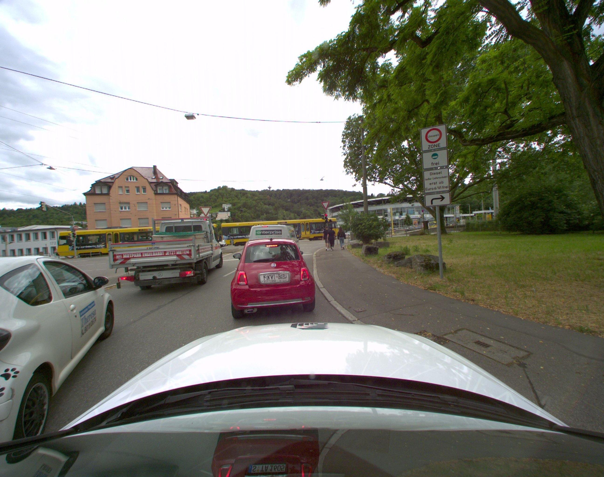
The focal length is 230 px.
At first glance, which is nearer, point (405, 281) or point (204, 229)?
point (405, 281)

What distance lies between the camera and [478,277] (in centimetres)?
558

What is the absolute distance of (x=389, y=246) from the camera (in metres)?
14.9

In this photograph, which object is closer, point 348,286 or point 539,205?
point 348,286

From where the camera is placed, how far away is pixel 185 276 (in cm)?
654

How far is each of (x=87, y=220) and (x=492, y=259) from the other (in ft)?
195

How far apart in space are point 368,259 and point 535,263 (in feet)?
17.5

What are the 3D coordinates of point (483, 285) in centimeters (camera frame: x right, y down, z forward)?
(392, 105, 500)

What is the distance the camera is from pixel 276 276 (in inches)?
165

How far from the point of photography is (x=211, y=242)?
8.95m

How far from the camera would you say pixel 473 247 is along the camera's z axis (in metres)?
11.4

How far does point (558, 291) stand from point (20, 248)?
81.6 m

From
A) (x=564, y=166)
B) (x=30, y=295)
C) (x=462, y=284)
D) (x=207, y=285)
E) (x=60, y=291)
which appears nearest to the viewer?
(x=30, y=295)

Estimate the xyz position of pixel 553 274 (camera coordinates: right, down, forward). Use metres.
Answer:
(5.78, 0.86, 5.28)

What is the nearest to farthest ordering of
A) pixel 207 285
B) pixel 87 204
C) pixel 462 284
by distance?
1. pixel 462 284
2. pixel 207 285
3. pixel 87 204

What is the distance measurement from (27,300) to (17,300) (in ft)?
0.32

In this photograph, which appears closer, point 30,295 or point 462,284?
point 30,295

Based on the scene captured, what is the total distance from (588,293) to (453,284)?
79.4 inches

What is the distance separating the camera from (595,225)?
16167mm

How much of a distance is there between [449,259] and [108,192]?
5717 centimetres

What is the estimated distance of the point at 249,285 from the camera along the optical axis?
400 centimetres

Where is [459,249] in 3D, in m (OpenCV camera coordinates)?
(7.48, 0.60, 11.06)

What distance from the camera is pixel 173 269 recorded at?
6.81 m
